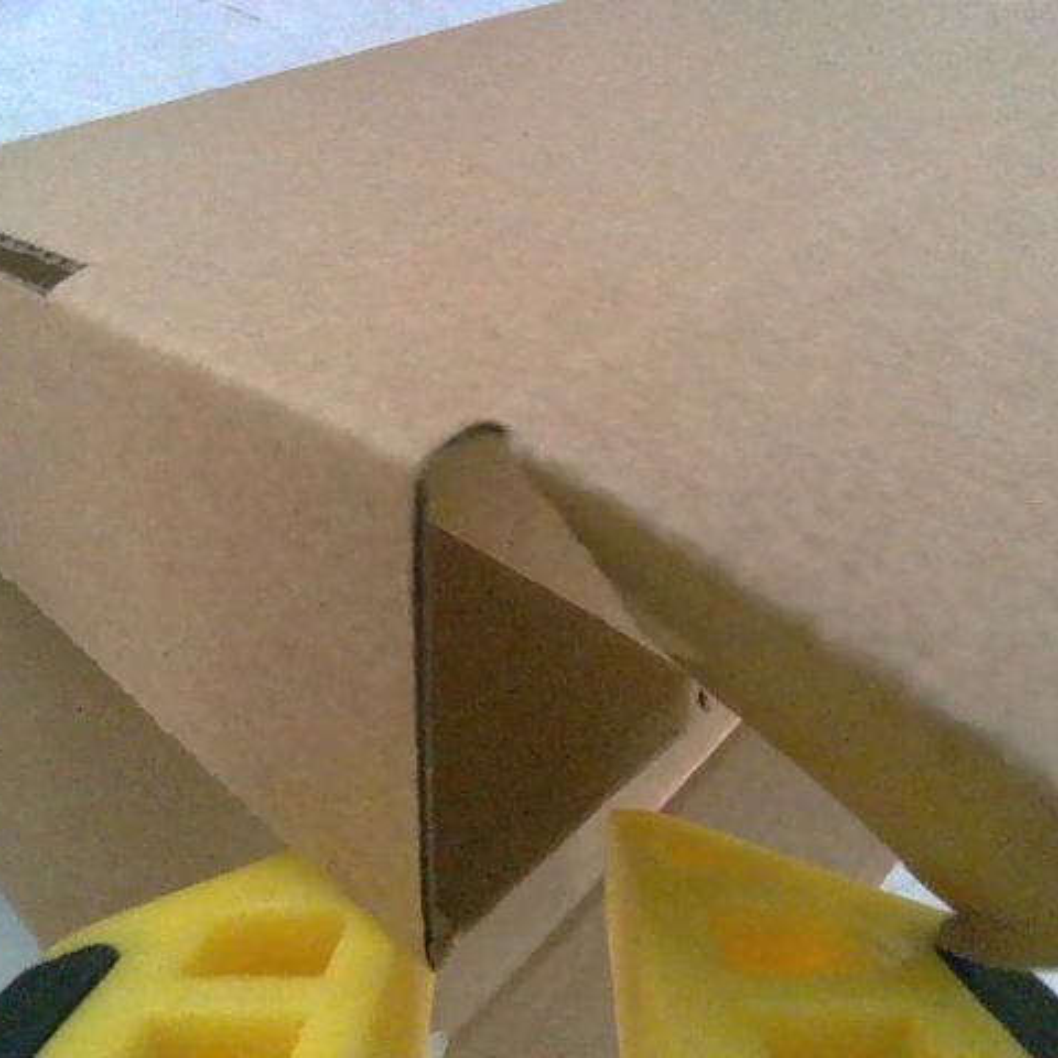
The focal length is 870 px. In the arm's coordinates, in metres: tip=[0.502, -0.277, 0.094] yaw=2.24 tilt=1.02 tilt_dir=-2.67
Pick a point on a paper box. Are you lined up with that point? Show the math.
Paper box: pixel (818, 287)
Where the gripper would land if lowered straight down: (526, 859)
Offset right in the image ≈ 0.002 m
Offset up in the image ≈ 0.028 m
Image right, in the arm's axes = (cos(yaw), sin(yaw)) = (cos(2.24), sin(2.24)) = (-0.620, 0.784)
Image up, in the arm's axes = (-sin(yaw), cos(yaw)) = (-0.784, -0.620)
Move = offset right · image right + offset up · image up = 0.002 · (-0.620, 0.784) + 0.028 · (-0.784, -0.620) = (-0.023, -0.016) m
Target = tip + move = (0.502, -0.277) + (-0.023, -0.016) = (0.479, -0.293) m
Distance to move = √((-0.023)² + (-0.016)²) = 0.028 m
Lined up (within 0.02 m)? 0.028 ≥ 0.02, so no
